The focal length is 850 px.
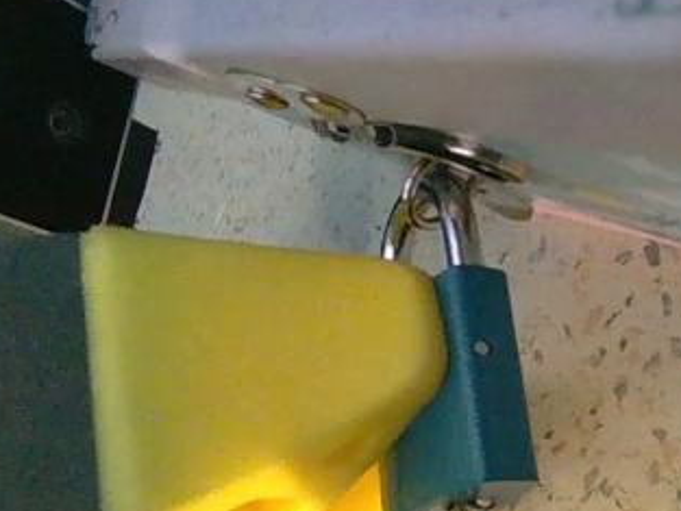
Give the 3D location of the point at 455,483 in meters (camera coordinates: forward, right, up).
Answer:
(0.087, 0.012, -0.024)

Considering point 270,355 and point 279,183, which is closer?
point 270,355

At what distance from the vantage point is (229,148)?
0.32 m

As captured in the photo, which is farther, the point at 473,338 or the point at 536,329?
the point at 536,329

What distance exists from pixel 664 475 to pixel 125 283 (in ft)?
0.25

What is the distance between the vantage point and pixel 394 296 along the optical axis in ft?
0.30

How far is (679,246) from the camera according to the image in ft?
0.40

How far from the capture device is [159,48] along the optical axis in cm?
11.8

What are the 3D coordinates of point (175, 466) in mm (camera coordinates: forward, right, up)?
(80, -15, -20)

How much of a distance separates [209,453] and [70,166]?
9.8 cm

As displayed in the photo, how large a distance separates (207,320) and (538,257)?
8.0cm

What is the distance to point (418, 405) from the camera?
0.09 metres

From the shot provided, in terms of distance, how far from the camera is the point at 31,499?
8.6 centimetres

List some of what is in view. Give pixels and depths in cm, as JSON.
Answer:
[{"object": "small teal metal padlock", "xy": [479, 383], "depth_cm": 8.9}]

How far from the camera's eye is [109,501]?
0.08m

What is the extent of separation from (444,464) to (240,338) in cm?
2.5

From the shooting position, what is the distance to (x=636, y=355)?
12.3 cm

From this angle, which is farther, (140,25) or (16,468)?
(140,25)
